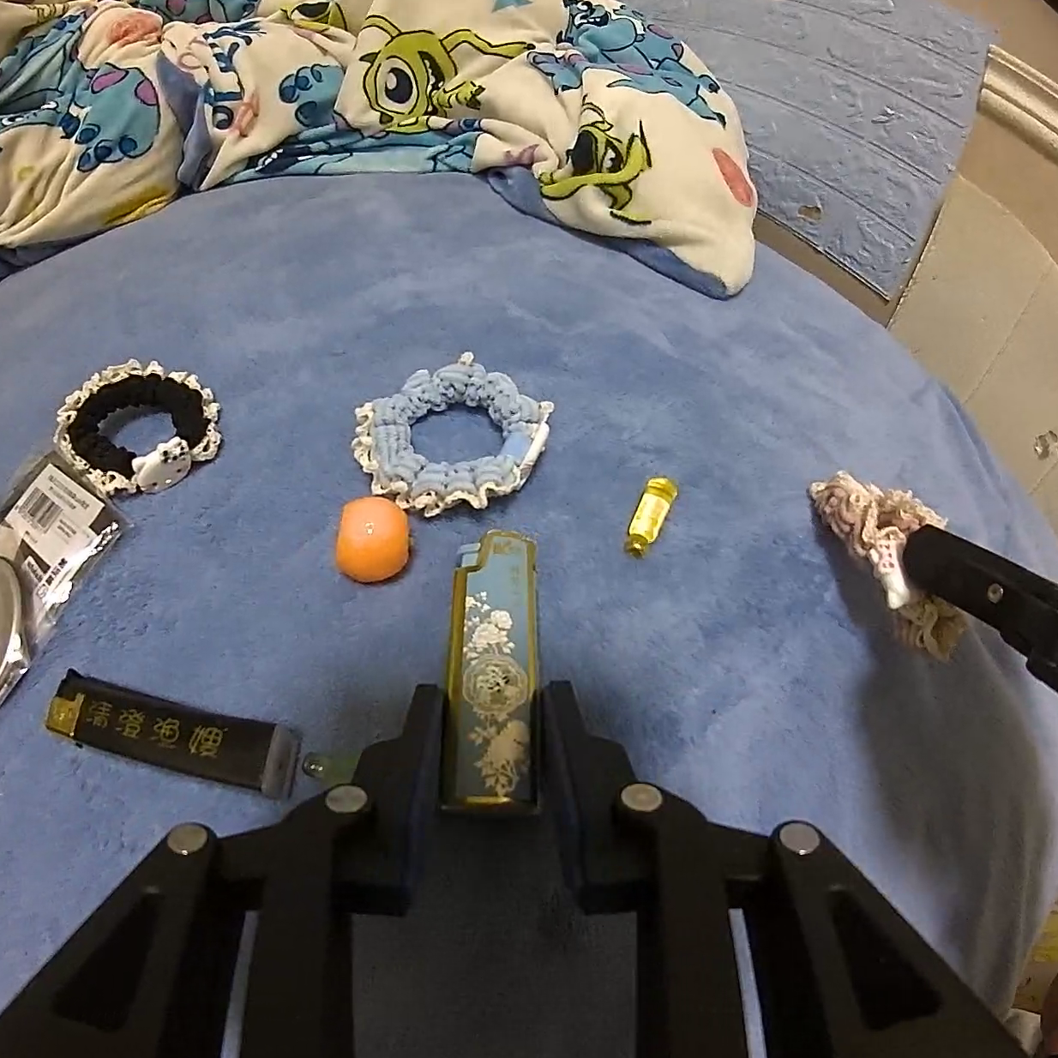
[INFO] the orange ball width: 2.0 centimeters
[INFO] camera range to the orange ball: 13.8 centimeters
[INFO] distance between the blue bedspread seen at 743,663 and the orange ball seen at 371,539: 11.3 centimeters
